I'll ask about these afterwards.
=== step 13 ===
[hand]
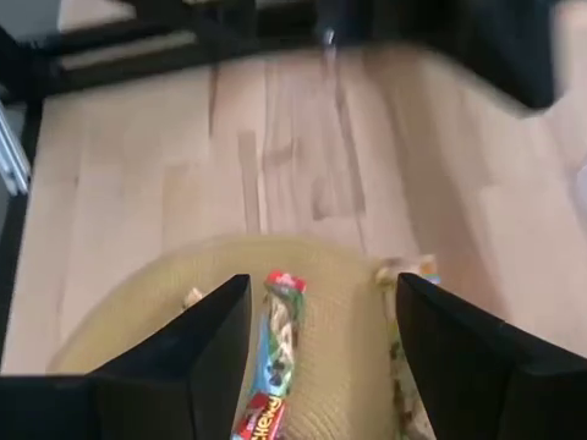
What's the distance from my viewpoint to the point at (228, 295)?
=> 90mm
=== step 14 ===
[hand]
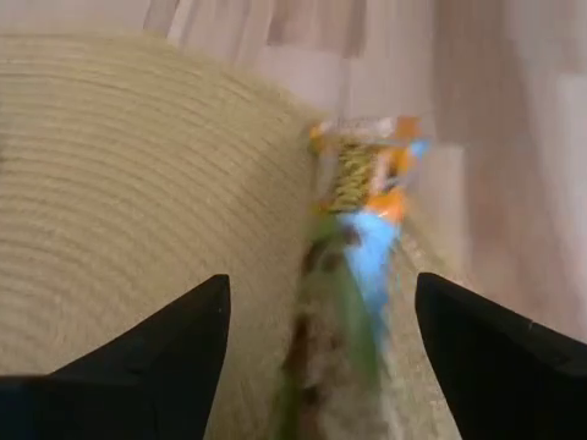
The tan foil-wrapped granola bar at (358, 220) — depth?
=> 117mm
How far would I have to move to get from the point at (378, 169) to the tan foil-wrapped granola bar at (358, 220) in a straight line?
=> 21mm
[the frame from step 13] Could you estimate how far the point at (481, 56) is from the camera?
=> 148mm
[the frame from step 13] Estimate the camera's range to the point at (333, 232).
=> 319mm
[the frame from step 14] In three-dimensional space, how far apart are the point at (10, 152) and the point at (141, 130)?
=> 51mm
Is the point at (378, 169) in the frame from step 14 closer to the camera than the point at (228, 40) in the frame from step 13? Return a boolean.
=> true
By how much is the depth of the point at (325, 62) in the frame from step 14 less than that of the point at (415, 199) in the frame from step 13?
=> 140mm
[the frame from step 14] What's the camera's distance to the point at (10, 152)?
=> 152mm
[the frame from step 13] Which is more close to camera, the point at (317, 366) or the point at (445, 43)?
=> the point at (445, 43)
